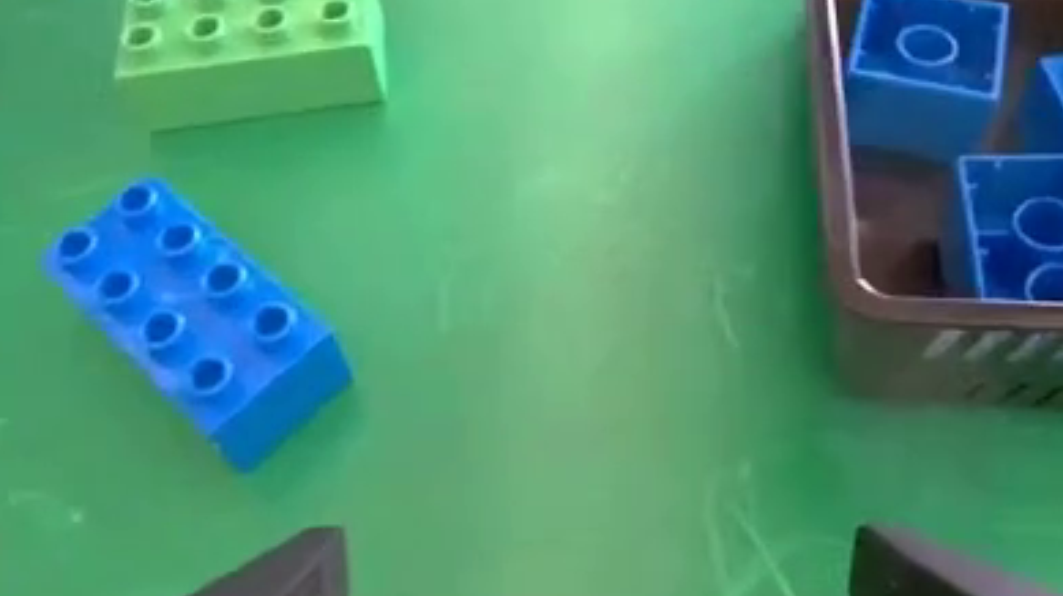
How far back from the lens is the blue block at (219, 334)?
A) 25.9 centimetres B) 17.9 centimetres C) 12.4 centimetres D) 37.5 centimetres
B) 17.9 centimetres
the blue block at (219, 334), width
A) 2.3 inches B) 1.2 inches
B) 1.2 inches
